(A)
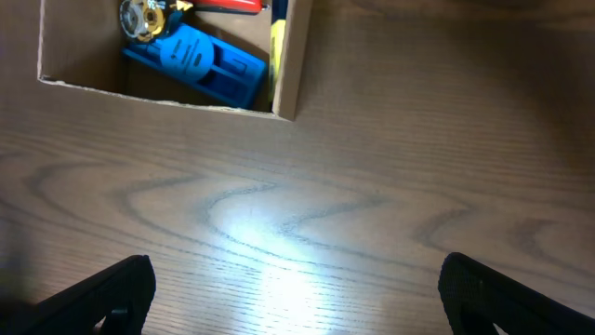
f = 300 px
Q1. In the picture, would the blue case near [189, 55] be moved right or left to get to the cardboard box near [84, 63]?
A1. left

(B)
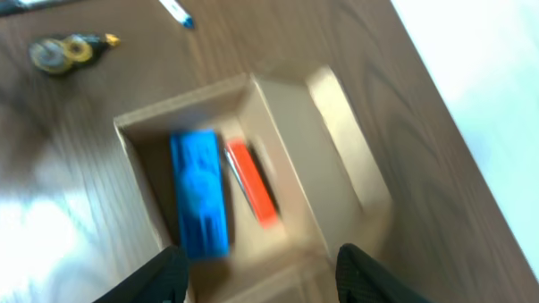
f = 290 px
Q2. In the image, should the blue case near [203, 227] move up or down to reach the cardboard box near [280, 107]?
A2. up

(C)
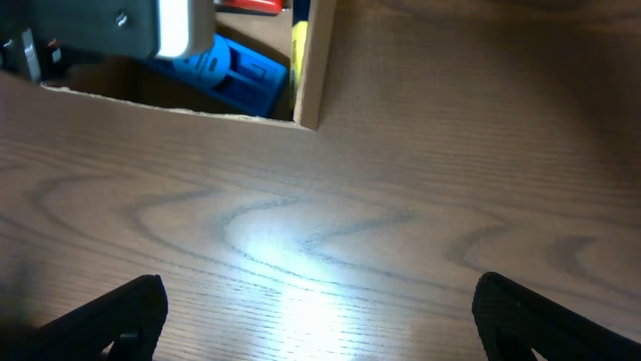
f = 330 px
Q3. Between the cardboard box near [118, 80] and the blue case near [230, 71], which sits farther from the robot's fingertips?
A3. the cardboard box

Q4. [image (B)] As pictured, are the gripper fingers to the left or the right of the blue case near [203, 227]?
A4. right

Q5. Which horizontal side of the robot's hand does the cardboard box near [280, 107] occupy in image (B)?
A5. right

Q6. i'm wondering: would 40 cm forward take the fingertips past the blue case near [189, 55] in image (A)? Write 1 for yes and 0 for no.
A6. 1

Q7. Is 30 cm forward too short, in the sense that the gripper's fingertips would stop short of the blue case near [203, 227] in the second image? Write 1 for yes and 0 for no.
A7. 0

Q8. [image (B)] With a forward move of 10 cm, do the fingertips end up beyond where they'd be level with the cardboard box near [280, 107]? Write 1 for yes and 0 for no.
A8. 0

